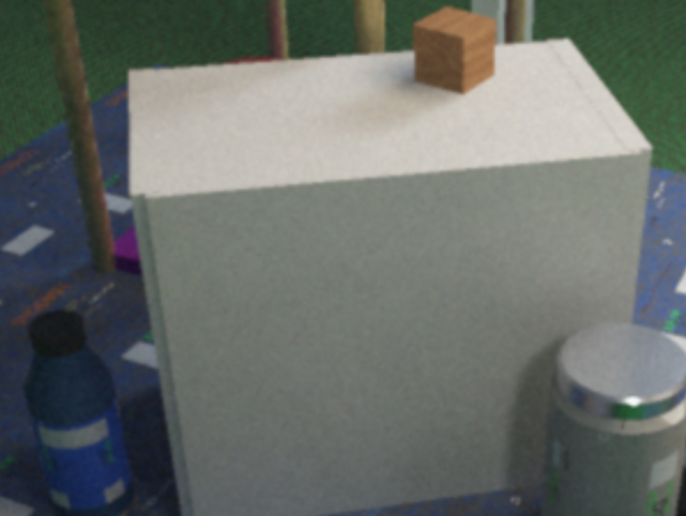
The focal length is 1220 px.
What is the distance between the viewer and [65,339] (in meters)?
0.710

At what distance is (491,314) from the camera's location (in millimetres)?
704

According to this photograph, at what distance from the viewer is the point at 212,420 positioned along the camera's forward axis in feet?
2.347

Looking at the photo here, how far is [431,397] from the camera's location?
73.0cm

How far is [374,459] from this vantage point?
0.749 metres

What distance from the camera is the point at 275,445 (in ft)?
2.401

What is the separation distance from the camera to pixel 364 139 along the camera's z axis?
2.250 ft

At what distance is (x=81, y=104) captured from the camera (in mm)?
946

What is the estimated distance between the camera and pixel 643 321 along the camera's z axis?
0.933 m
